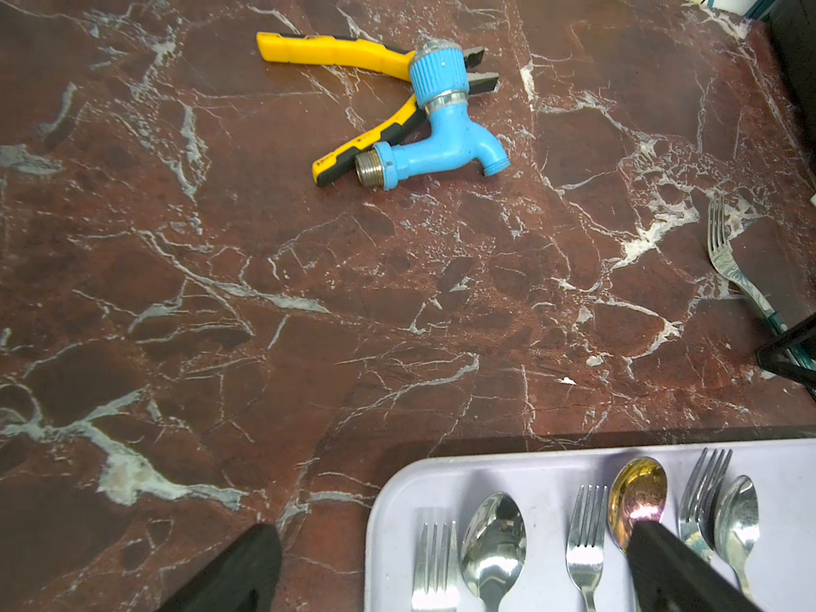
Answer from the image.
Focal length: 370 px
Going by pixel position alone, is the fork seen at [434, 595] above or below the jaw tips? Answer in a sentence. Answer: In the photo, the fork seen at [434, 595] is below the jaw tips.
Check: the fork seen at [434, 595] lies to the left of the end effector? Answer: Yes.
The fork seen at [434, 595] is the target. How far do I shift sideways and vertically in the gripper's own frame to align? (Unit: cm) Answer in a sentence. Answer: To center the fork seen at [434, 595] on the tool axis, the gripper moves 1.0 cm to the left and 11.6 cm down.
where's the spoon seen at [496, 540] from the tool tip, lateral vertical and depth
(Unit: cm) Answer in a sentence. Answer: Relative to the gripper's fingertips, the spoon seen at [496, 540] is positioned 2.2 cm to the right, 9.0 cm down and 6.1 cm forward.
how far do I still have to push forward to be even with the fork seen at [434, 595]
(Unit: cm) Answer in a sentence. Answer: The axial distance from the jaws to the fork seen at [434, 595] is 5.1 cm.
